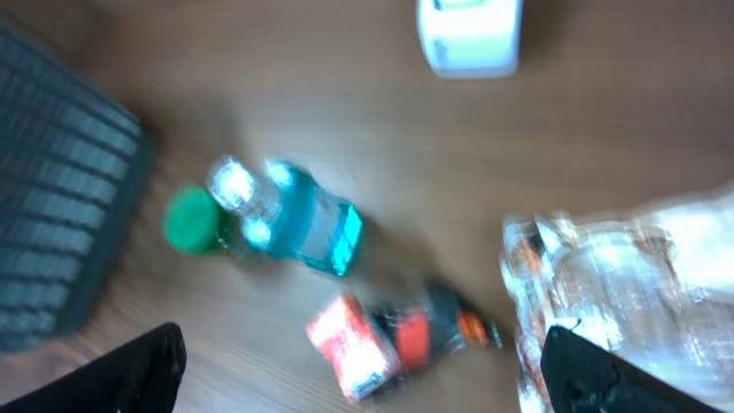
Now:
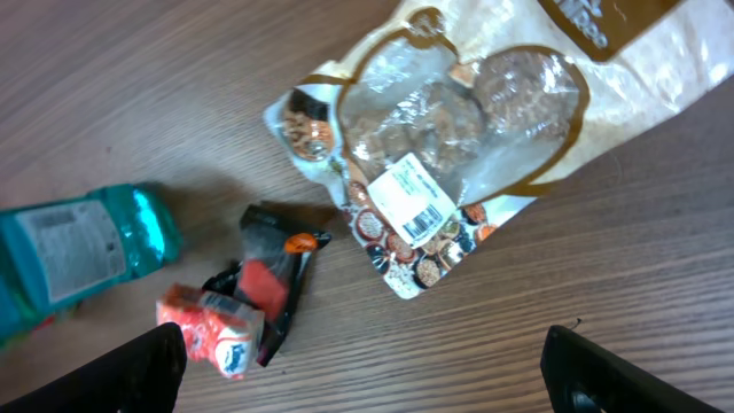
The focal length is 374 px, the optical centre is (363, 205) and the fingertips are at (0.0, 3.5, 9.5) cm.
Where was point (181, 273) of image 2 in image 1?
[342, 287]
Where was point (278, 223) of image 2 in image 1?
[458, 301]
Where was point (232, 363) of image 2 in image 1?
[361, 386]
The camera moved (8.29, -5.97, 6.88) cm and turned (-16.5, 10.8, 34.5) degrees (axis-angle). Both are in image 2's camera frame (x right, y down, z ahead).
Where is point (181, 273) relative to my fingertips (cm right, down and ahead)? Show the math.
Same point in image 1: (342, 287)
Lens distortion: small
With the camera's turn undone = (342, 287) rotated by (16.5, -10.8, -34.5) degrees = (294, 203)
Parallax in x = 294 - 181 = 113 px
Pixels from centre = 294 - 363 = -69 px
Depth = (focal length * move right - pixels from centre * move ahead) / parallax = (374 * 8.29 - (-69) * 6.88) / 113 = (3100.46 - (-474.72)) / 113 = 3575.18 / 113 = 31.6 cm
Right of the camera = (x - centre x) * depth / focal length = (181 - 363) * 31.6 / 374 = -15.4 cm
Down from the camera = (y - centre y) * depth / focal length = (273 - 205) * 31.6 / 374 = 5.7 cm
Offset = (right, down, depth) - fingertips = (-15.4, 5.7, 31.6) - (0.0, 3.5, 9.5) = (-15.4, 2.2, 22.1) cm
Would closing now pinch that exact spot? no
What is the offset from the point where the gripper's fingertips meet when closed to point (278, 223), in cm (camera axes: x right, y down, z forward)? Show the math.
Same point in image 1: (458, 301)
Lens distortion: small
With the camera's turn undone = (458, 301) rotated by (16.5, -10.8, -34.5) degrees = (393, 149)
Parallax in x = 393 - 278 = 115 px
Pixels from centre = 393 - 363 = 30 px
Depth = (focal length * move right - pixels from centre * move ahead) / parallax = (374 * 8.29 - 30 * 6.88) / 115 = (3100.46 - 206.4) / 115 = 2894.06 / 115 = 25.2 cm
Right of the camera = (x - centre x) * depth / focal length = (278 - 363) * 25.2 / 374 = -5.7 cm
Down from the camera = (y - centre y) * depth / focal length = (223 - 205) * 25.2 / 374 = 1.2 cm
Offset = (right, down, depth) - fingertips = (-5.7, 1.2, 25.2) - (0.0, 3.5, 9.5) = (-5.7, -2.3, 15.7) cm
Would closing now pinch that exact spot? no
